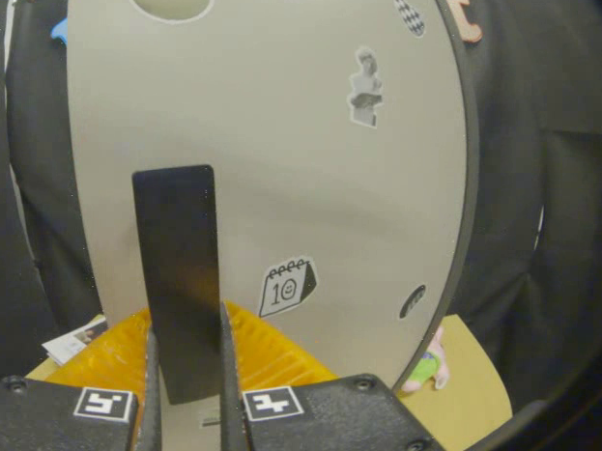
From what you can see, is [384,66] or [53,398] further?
[384,66]

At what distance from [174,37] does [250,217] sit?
0.120m

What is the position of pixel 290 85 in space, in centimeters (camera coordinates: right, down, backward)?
(-0.1, -9.3, -16.8)

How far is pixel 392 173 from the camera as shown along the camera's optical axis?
9.61 inches

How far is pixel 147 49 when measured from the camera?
4.42 inches

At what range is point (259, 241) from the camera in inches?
7.17

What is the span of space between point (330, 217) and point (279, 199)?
4.6 centimetres

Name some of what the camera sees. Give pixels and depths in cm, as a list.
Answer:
- shoe cabinet door [273,152]: 17.2 cm

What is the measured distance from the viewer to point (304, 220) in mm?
198

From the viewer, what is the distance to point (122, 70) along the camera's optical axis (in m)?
0.108

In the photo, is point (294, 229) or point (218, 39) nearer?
point (218, 39)

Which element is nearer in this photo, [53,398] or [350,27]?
[53,398]

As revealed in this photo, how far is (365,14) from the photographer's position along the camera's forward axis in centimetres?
19.7

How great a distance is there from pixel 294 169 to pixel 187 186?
0.077m

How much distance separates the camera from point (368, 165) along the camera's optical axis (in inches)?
8.78

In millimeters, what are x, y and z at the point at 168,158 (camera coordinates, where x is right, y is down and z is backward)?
(-62, -36, -134)

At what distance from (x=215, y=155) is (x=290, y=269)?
9.9 cm

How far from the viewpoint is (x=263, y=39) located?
5.90 inches
